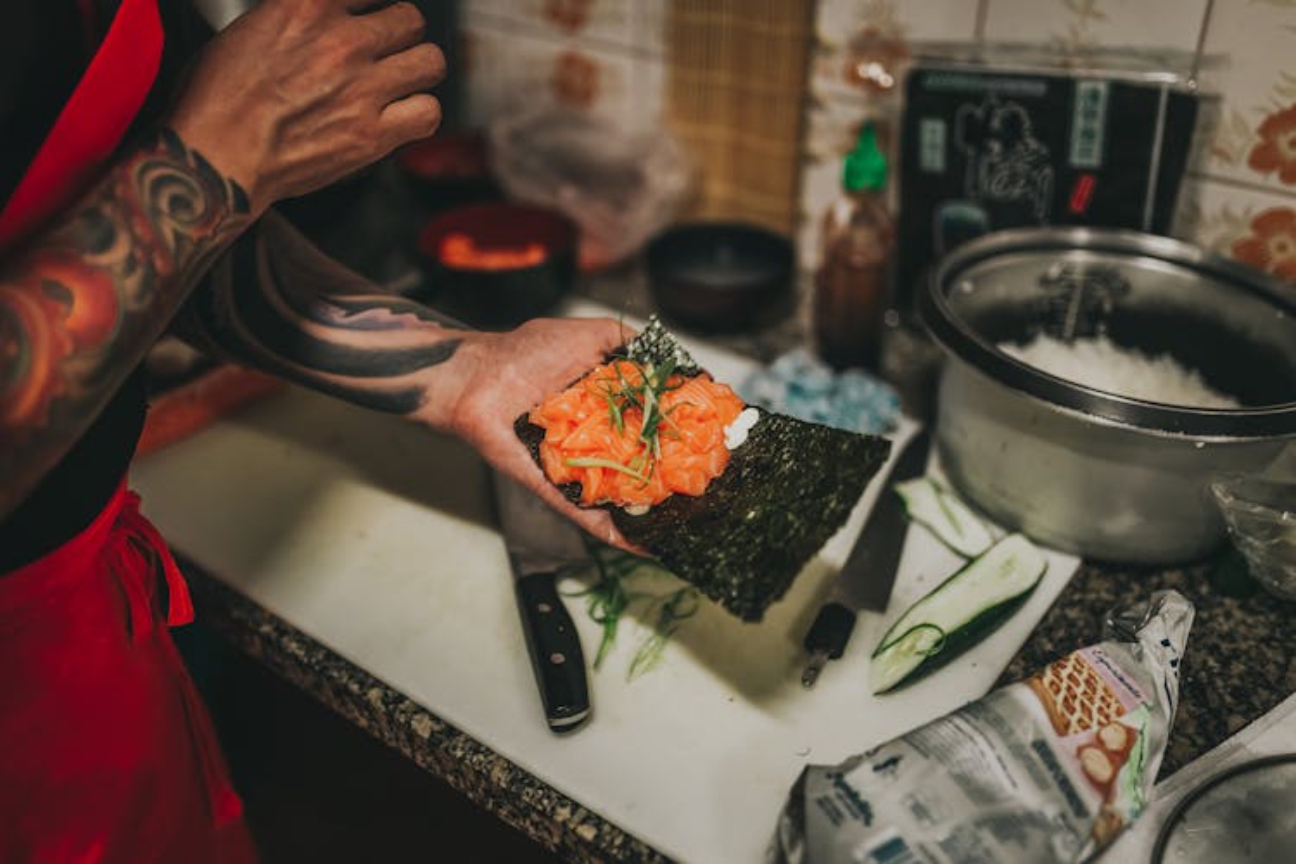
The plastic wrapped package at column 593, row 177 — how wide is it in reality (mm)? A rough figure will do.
182 mm.
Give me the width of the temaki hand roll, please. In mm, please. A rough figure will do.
102 mm.
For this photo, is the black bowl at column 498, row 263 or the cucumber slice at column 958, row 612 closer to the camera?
The cucumber slice.
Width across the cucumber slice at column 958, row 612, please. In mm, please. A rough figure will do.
40 mm.
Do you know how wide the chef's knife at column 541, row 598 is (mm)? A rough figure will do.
50 mm.
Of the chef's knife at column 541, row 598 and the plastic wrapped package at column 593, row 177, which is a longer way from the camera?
The plastic wrapped package.
